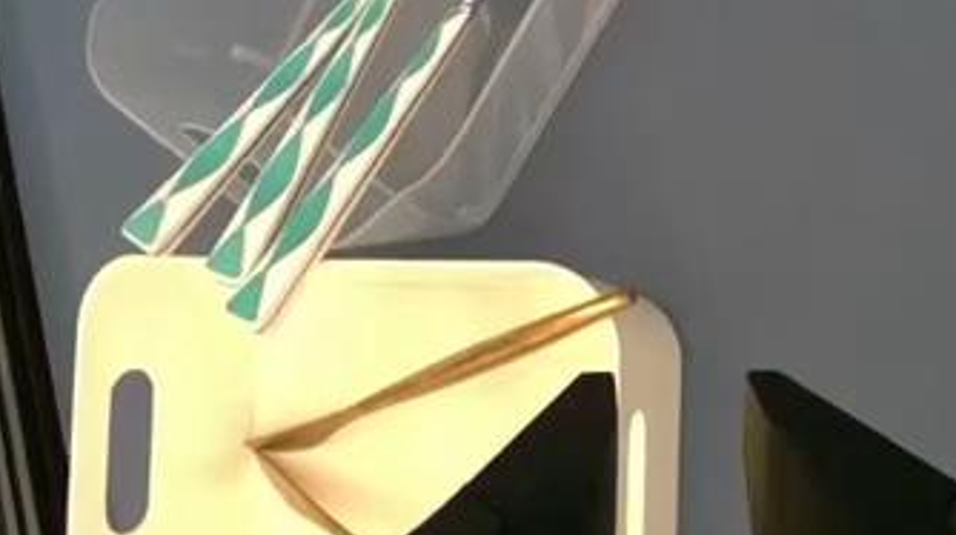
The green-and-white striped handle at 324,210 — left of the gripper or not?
yes
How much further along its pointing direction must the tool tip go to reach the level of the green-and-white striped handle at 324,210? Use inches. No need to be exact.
6 inches
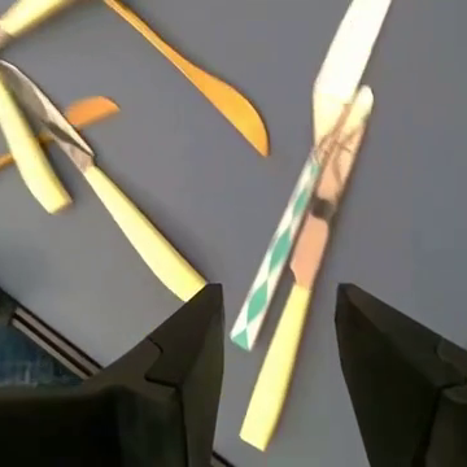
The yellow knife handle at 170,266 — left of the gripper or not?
yes
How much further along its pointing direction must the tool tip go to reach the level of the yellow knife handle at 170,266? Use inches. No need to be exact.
6 inches
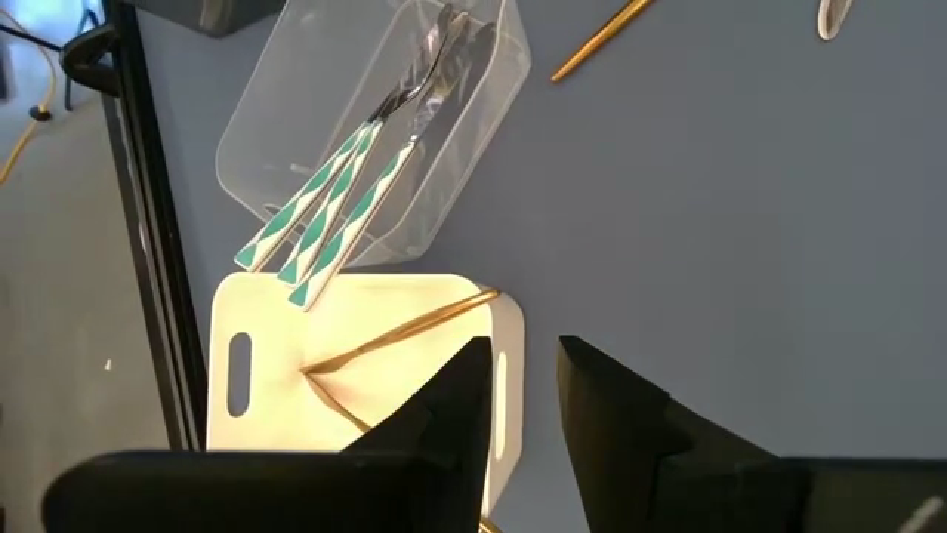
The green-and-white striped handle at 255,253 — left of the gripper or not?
yes
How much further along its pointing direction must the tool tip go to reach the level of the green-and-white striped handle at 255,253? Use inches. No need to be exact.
6 inches
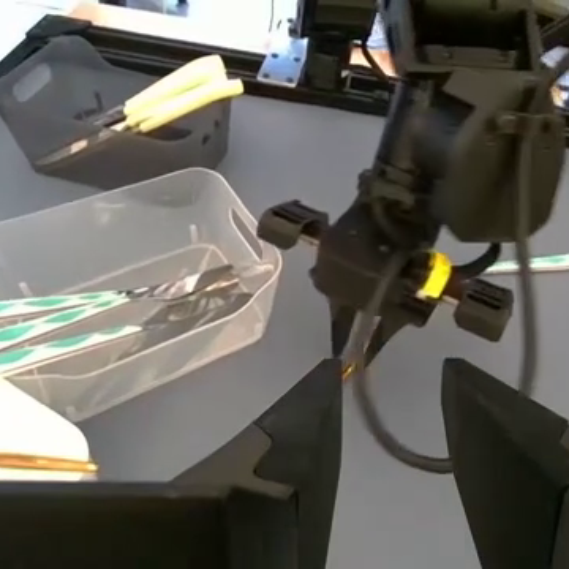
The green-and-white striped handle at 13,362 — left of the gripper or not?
yes
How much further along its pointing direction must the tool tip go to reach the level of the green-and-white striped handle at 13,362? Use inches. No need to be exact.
6 inches
